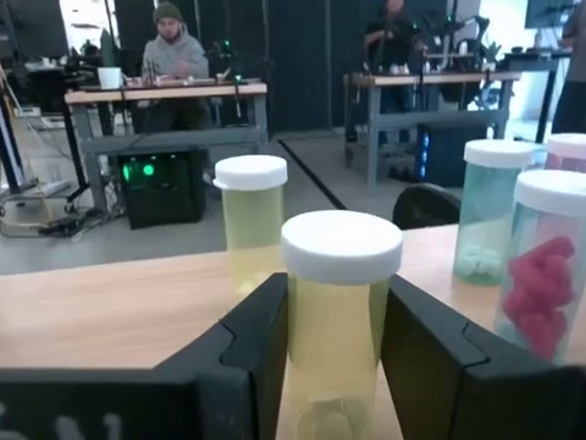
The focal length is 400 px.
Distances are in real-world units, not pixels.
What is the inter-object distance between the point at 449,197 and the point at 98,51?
3004 mm

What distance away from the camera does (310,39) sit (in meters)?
4.074

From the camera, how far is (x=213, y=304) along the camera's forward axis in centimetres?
17.2

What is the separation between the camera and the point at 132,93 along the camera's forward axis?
7.959ft

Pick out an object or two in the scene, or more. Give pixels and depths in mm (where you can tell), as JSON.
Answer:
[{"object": "yellowish bottle", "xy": [340, 312], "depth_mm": 91}, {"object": "teal bottle", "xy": [493, 231], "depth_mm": 174}, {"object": "clear bottle", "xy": [548, 263]}]

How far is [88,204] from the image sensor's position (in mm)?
2709

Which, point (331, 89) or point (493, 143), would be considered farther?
point (331, 89)

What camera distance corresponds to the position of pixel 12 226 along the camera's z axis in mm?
2437

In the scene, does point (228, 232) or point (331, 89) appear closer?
point (228, 232)

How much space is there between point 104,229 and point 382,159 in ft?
7.298

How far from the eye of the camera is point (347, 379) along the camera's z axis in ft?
0.327

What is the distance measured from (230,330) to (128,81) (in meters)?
2.903

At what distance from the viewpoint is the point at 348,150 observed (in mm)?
3728

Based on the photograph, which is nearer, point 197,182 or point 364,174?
point 197,182

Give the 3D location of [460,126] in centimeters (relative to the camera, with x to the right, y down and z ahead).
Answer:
(120.9, -67.2, 284.3)

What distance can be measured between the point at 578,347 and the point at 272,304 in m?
0.126

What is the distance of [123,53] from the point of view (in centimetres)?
258.5

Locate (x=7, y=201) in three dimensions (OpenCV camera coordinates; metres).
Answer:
(-1.970, -0.131, 2.703)
